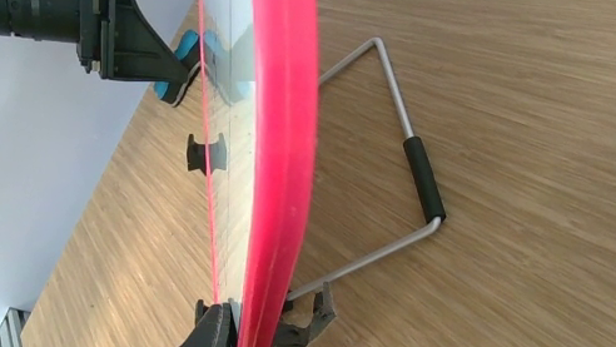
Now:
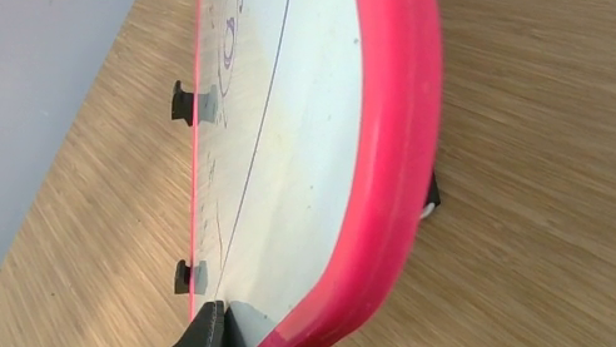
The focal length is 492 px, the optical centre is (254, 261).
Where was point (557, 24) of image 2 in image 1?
[581, 23]
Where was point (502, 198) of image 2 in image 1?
[523, 200]
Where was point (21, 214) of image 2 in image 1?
[70, 232]
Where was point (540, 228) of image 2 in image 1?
[562, 230]
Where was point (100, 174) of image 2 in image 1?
[140, 191]
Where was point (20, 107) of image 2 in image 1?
[71, 130]
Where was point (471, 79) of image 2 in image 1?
[493, 83]
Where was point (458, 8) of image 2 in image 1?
[481, 14]
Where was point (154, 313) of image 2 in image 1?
[182, 323]
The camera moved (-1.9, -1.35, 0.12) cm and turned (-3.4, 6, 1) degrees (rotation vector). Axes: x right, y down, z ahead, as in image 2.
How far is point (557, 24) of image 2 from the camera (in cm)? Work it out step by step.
Match in image 1: (581, 23)
Lens distortion: small
With the camera's turn undone = (581, 23) rotated by (3.4, -6, -1) degrees = (516, -3)
Parallax in x = 516 − 557 = -41 px
Pixels from centre = 516 − 254 = 262 px
Depth = (focal length × move right − pixels from centre × move ahead) / parallax = (492 × (-1.9) − 262 × 0.12) / (-41) = (-934.8 − 31.44) / (-41) = -966.24 / (-41) = 23.6 cm
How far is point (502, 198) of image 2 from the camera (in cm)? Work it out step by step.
Match in image 1: (523, 200)
Lens distortion: small
With the camera's turn undone = (523, 200) rotated by (3.4, -6, -1) degrees = (460, 170)
Parallax in x = 460 − 502 = -42 px
Pixels from centre = 460 − 254 = 206 px
Depth = (focal length × move right − pixels from centre × move ahead) / parallax = (492 × (-1.9) − 206 × 0.12) / (-42) = (-934.8 − 24.72) / (-42) = -959.52 / (-42) = 22.8 cm
